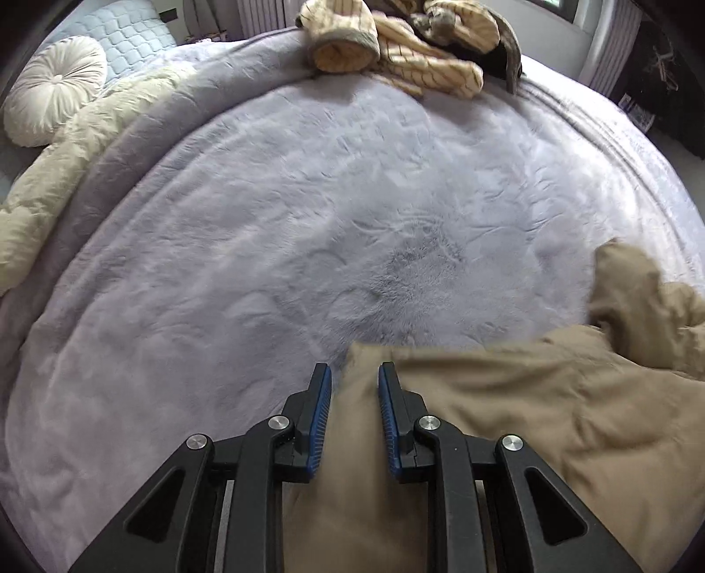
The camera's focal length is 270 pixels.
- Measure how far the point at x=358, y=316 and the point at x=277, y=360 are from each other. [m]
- Roughly 0.055 m.
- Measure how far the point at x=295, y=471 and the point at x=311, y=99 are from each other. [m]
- Roughly 0.398 m.
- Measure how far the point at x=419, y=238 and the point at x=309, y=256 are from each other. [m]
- Roughly 0.077 m.
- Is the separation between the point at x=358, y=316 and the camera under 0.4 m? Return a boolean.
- True
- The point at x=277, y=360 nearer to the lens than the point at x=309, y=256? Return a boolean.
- True
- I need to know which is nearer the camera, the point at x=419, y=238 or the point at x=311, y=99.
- The point at x=419, y=238 is the nearer one.
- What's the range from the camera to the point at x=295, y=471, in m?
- Somewhere near 0.064 m.
